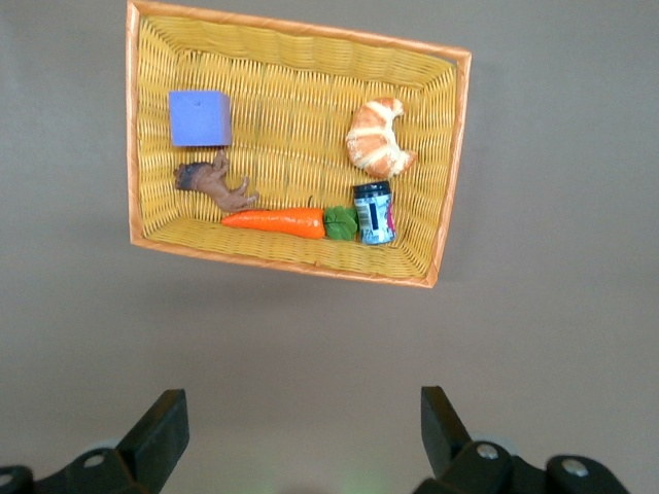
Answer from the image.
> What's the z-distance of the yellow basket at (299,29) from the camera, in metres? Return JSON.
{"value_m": 0.441}
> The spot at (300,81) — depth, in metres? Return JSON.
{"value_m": 0.510}
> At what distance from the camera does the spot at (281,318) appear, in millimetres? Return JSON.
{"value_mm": 584}
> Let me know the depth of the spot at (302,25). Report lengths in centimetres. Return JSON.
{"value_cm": 43.9}
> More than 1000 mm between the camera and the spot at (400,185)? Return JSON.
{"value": false}
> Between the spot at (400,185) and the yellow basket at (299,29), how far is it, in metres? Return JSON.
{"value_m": 0.227}
